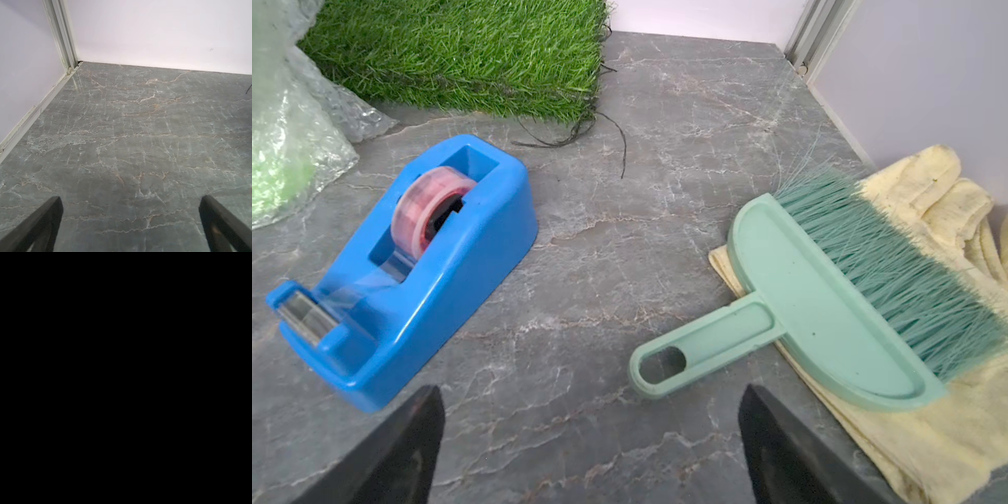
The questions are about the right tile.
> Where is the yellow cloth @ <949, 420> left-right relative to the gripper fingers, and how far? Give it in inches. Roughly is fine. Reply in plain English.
Maybe 6 inches to the right.
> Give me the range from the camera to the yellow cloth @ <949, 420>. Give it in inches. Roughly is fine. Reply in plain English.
The depth is 6 inches.
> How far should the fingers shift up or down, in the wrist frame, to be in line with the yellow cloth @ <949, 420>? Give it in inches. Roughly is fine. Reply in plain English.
Offset is 2 inches down.
